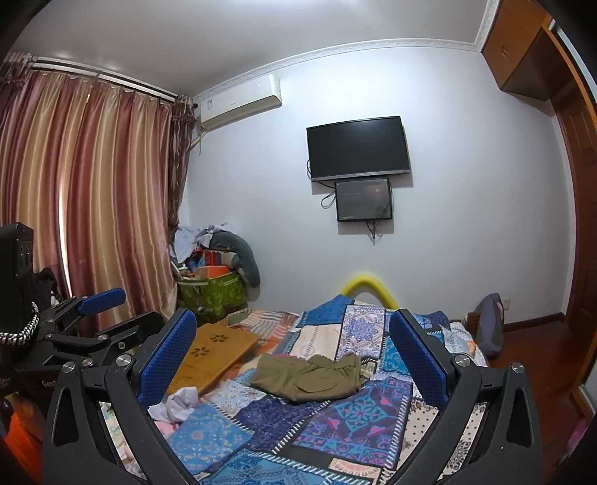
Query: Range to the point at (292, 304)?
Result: ~191.4 centimeters
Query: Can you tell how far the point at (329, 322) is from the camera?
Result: ~90.0 centimeters
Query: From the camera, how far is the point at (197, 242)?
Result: ~200.5 centimeters
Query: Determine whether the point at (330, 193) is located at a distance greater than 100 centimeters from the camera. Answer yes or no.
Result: Yes
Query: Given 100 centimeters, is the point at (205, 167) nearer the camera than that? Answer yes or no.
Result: No
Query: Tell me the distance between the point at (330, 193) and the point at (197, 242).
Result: ~124.5 centimeters
